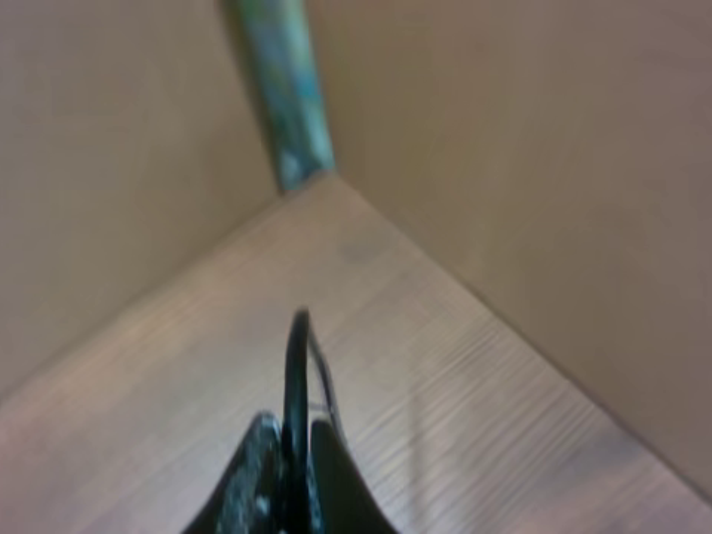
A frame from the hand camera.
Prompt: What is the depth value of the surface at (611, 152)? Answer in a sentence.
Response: The surface at (611, 152) lies at roughly 24.3 centimetres from the camera.

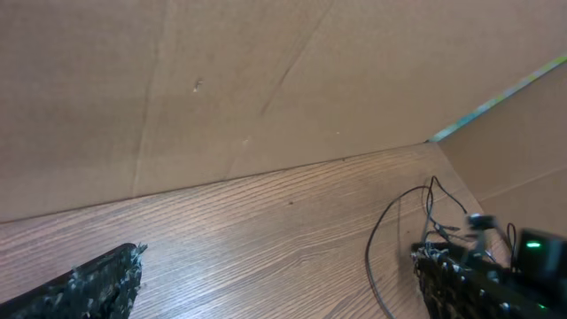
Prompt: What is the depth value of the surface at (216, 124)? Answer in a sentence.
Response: The surface at (216, 124) lies at roughly 35.2 centimetres from the camera.

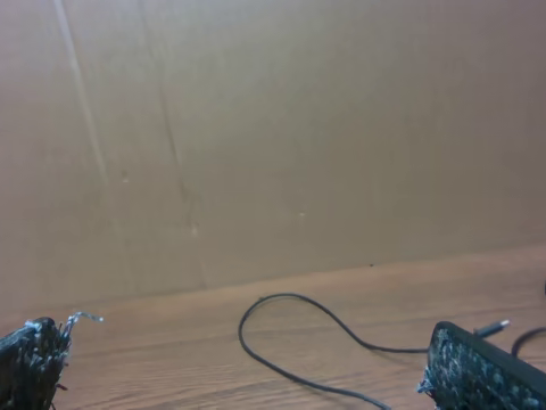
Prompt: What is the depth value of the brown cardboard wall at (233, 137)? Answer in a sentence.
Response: The brown cardboard wall at (233, 137) lies at roughly 60.8 centimetres from the camera.

